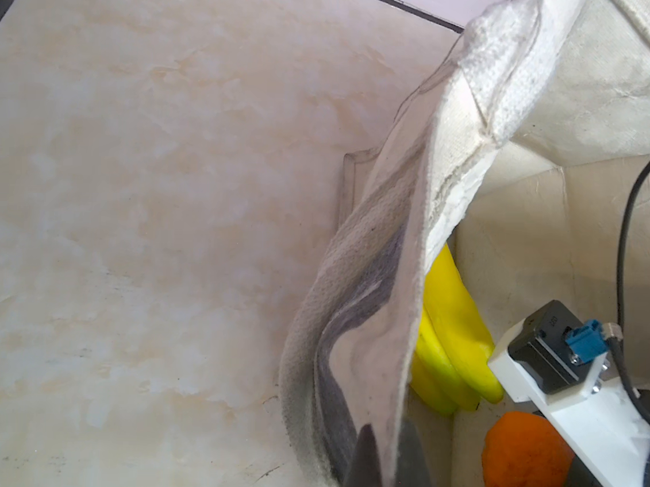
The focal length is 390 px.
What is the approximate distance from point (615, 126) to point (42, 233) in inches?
16.44

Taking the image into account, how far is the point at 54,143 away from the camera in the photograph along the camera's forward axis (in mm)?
356

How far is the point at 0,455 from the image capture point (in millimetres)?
282

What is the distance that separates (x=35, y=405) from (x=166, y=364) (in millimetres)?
78

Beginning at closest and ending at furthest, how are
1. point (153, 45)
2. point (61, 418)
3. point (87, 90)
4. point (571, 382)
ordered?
point (571, 382), point (61, 418), point (87, 90), point (153, 45)

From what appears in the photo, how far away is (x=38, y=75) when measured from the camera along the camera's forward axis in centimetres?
37.4

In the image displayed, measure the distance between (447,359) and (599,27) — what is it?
0.23 metres

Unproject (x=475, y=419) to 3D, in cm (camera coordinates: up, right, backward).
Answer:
(-14.0, 12.9, -31.7)

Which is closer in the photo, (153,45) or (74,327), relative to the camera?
(74,327)

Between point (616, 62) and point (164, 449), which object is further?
point (164, 449)

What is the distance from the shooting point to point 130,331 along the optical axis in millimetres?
319

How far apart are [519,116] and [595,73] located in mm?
109

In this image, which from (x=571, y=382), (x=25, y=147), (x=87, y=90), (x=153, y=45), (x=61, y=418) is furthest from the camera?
(x=153, y=45)

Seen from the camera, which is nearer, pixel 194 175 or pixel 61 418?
pixel 61 418

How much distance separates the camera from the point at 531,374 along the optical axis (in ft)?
0.61

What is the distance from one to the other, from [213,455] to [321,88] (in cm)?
34.7

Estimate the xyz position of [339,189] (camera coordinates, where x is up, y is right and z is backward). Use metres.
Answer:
(0.053, 0.019, -0.399)

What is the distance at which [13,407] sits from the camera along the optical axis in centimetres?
29.2

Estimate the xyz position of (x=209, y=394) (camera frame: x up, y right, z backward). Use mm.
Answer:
(-107, -85, -315)

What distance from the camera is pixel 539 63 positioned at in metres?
0.12

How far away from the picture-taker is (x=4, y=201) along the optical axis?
33.3 cm

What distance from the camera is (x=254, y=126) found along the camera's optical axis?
0.40 meters

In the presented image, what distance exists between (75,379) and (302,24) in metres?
0.40
